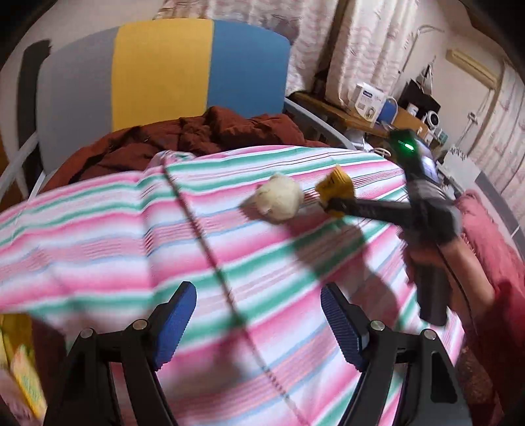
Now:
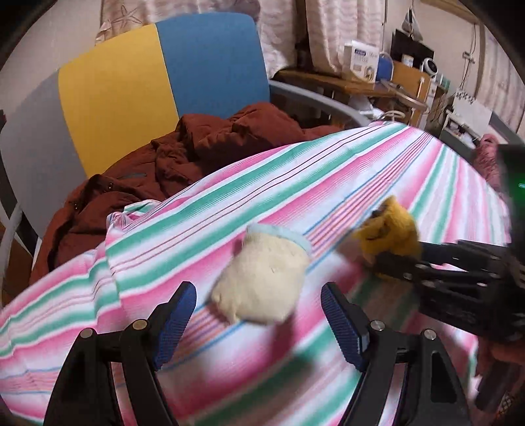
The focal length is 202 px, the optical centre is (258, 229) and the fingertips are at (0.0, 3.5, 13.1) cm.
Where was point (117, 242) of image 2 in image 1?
[176, 164]
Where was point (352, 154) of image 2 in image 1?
[334, 162]
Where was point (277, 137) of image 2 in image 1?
[288, 139]
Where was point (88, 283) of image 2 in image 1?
[138, 188]
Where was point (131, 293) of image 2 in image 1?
[188, 192]
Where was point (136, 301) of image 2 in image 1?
[191, 199]
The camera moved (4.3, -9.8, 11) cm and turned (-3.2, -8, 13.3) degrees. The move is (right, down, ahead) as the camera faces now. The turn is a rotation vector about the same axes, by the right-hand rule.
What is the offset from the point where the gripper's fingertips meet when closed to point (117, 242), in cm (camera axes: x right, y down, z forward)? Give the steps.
In image 1: (176, 164)
Lens distortion: too large to triangulate
Estimated depth: about 17.4 cm
Right of the camera: about -14.7 cm
Down from the camera: about 1.4 cm
From the fingertips = (right, down, depth) - fingertips = (-14.7, 1.4, 17.4) - (0.0, 3.5, 13.1) = (-14.7, -2.1, 4.3) cm
Between the fingers? no
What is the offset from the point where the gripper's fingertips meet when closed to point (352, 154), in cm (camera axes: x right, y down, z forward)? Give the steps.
In image 1: (334, 162)
Lens distortion: too large to triangulate
Estimated depth: about 26.6 cm
Right of the camera: about 14.2 cm
Down from the camera: about -11.3 cm
From the fingertips = (right, down, depth) - fingertips = (14.2, -11.3, 26.6) - (0.0, 3.5, 13.1) = (14.2, -14.8, 13.5) cm
Between the fingers? no
